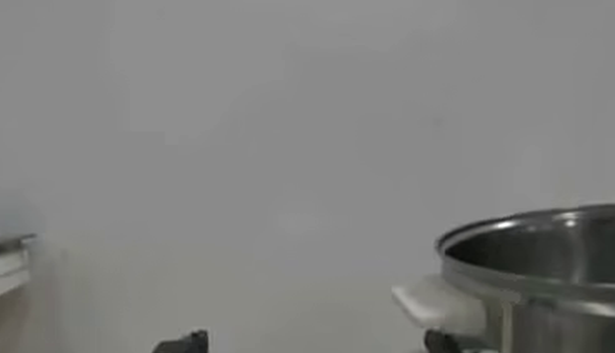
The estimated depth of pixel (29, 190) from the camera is 675 millimetres.
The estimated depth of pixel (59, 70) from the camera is 669 millimetres.
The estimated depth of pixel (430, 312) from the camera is 353 millimetres.
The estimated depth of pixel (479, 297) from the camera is 340 millimetres.
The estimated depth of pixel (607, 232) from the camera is 512 millimetres.
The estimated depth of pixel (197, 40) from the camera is 671 millimetres.
